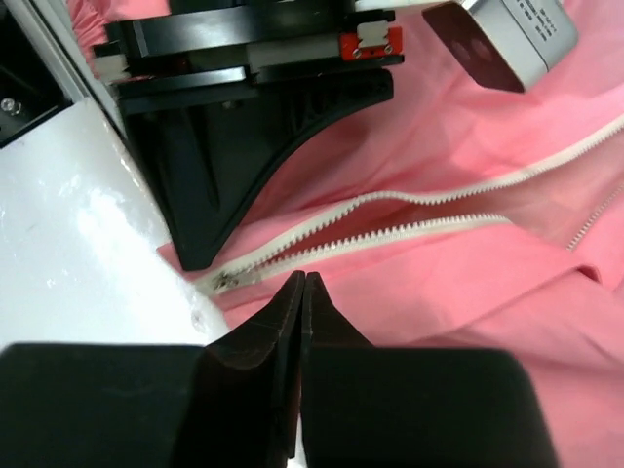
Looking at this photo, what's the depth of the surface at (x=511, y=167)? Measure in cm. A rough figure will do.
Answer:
22 cm
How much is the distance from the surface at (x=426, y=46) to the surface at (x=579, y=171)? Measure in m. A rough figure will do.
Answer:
0.14 m
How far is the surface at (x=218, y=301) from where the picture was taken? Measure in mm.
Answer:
199 mm
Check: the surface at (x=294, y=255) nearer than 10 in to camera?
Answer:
yes
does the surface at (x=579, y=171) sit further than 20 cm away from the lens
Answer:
yes
